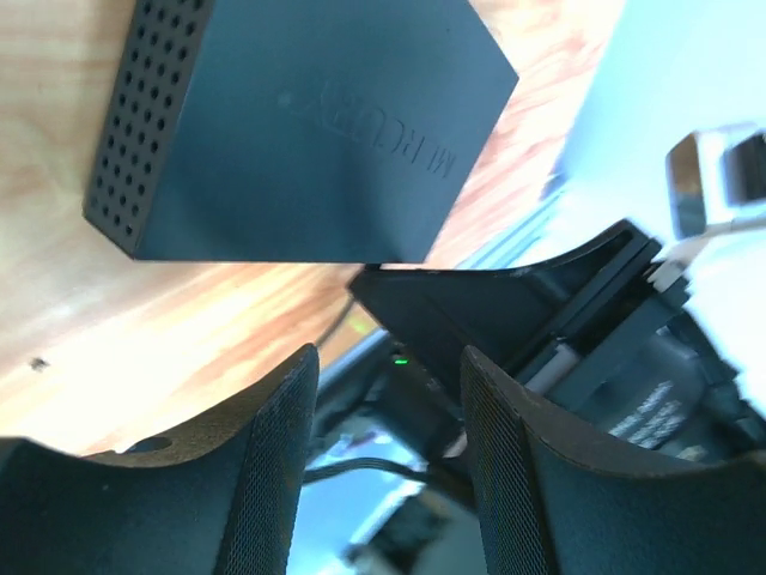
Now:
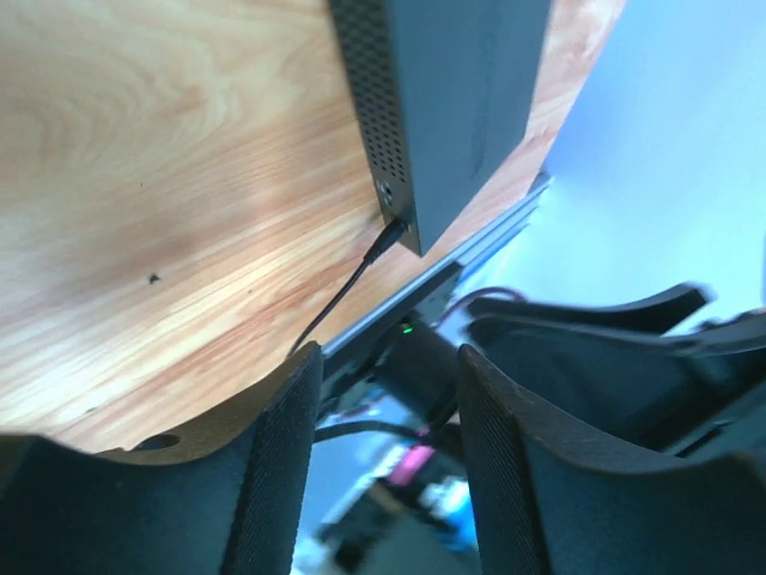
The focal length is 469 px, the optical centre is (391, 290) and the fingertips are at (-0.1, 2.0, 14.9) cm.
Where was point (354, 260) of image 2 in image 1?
[318, 301]
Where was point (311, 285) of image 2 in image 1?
[264, 335]
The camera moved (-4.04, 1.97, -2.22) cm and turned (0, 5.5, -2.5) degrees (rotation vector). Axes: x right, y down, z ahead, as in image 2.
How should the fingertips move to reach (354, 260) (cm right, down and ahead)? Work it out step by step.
In image 1: (318, 301)
Lens distortion: small
Without the rotation = (318, 301) rotated by (0, -5.5, 2.5) degrees = (271, 297)
Parallax in x = 271 - 354 = -83 px
Pixels from centre = 271 - 391 = -120 px
Depth = (focal length · move right - pixels from centre · move ahead) / parallax = (469 · (-4.04) - (-120) · (-2.22)) / (-83) = (-1894.76 - 266.4) / (-83) = -2161.16 / (-83) = 26.0 cm
Right of the camera = (x - centre x) · depth / focal length = (354 - 391) · 26.0 / 469 = -2.1 cm
Down from the camera = (y - centre y) · depth / focal length = (260 - 290) · 26.0 / 469 = -1.7 cm
From the fingertips = (right, down, depth) - fingertips = (-2.1, -1.7, 26.0) - (-0.1, 2.0, 14.9) = (-2.0, -3.7, 11.1) cm
Between the fingers? no
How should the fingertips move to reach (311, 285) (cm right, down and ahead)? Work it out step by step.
In image 1: (264, 335)
Lens distortion: small
Without the rotation = (264, 335) rotated by (0, -5.5, 2.5) degrees = (212, 330)
Parallax in x = 212 - 311 = -99 px
Pixels from centre = 212 - 391 = -179 px
Depth = (focal length · move right - pixels from centre · move ahead) / parallax = (469 · (-4.04) - (-179) · (-2.22)) / (-99) = (-1894.76 - 397.38) / (-99) = -2292.14 / (-99) = 23.2 cm
Right of the camera = (x - centre x) · depth / focal length = (311 - 391) · 23.2 / 469 = -4.0 cm
Down from the camera = (y - centre y) · depth / focal length = (285 - 290) · 23.2 / 469 = -0.2 cm
From the fingertips = (right, down, depth) - fingertips = (-4.0, -0.2, 23.2) - (-0.1, 2.0, 14.9) = (-3.9, -2.2, 8.3) cm
Between the fingers? no
